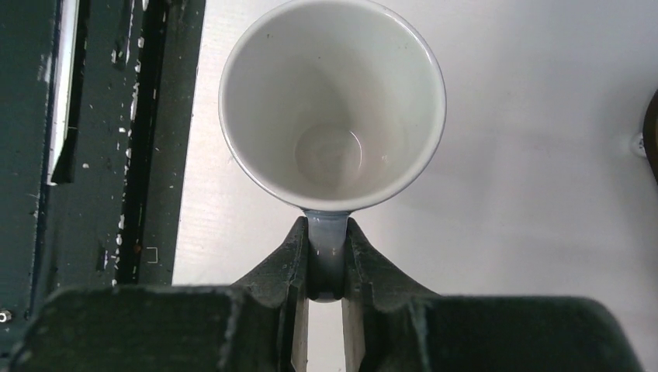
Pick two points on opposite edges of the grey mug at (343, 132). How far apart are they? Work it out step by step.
Real size ≈ 6.4 cm
Edge pixels: (254, 181), (442, 79)
Size in pixels = √((442 − 254)² + (181 − 79)²) = 214 px
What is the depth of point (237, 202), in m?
0.250
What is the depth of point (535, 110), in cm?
24.6
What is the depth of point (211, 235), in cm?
25.2
